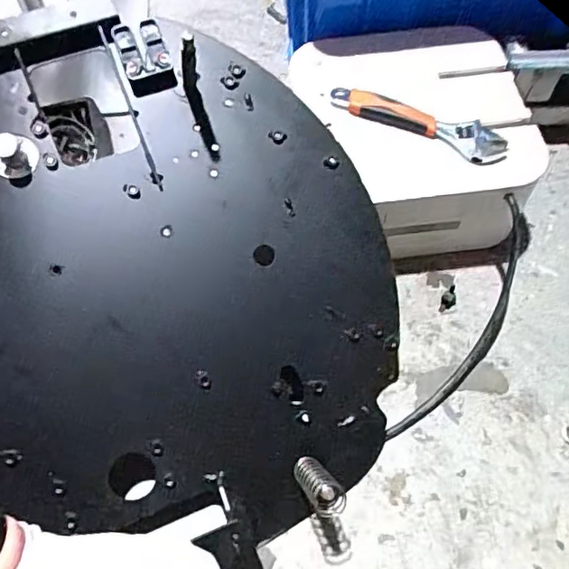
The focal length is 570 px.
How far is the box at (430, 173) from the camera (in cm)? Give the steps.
Edge pixels: (366, 34), (493, 246)
Real size: about 28.8 cm
Apparent size = sqrt((493 - 366)^2 + (246 - 34)^2) = 247 px
Distance from the camera = focal length * real size / apparent size = 570 * 28.8 / 247 = 66.5 cm
